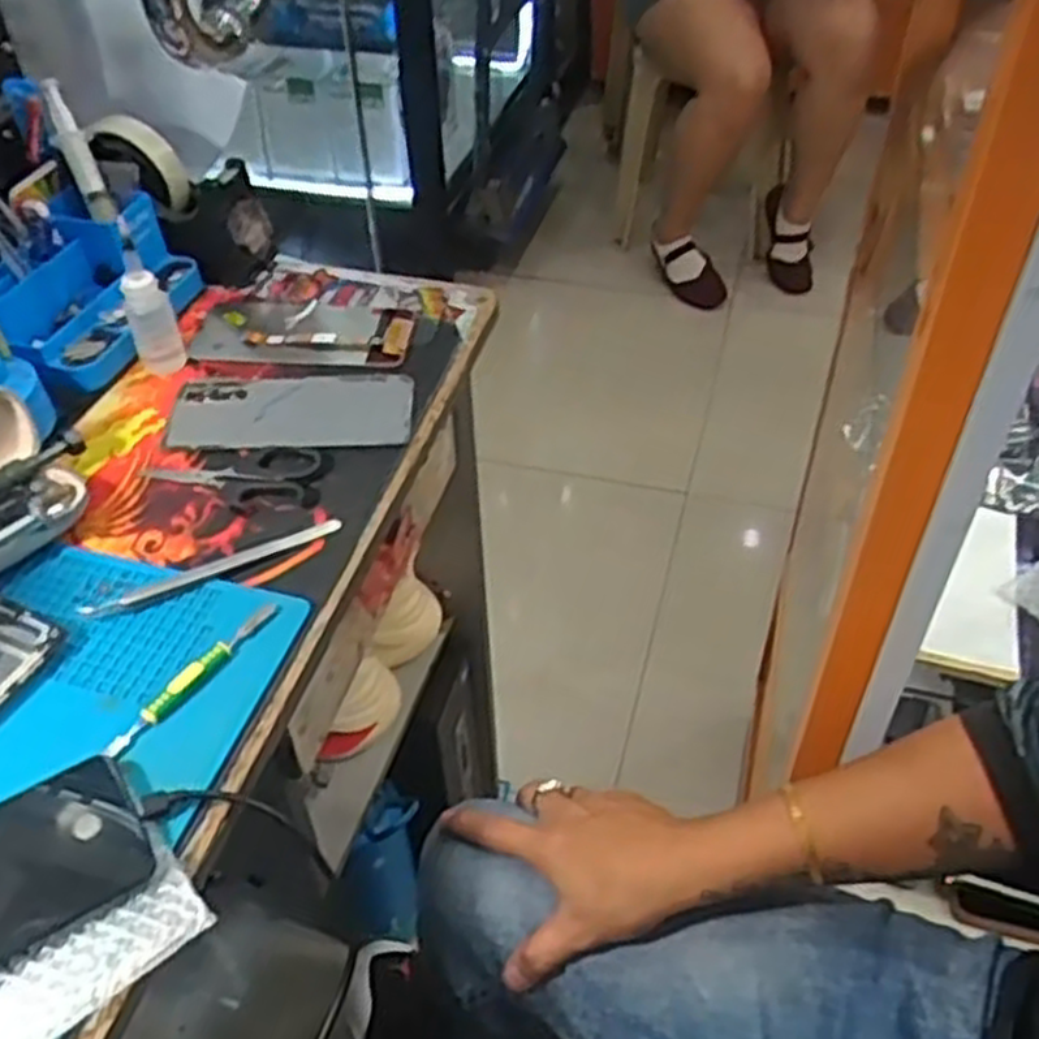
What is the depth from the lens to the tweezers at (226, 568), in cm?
55.9
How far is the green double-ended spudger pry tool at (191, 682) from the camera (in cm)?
50.9
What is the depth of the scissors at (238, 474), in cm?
61.3
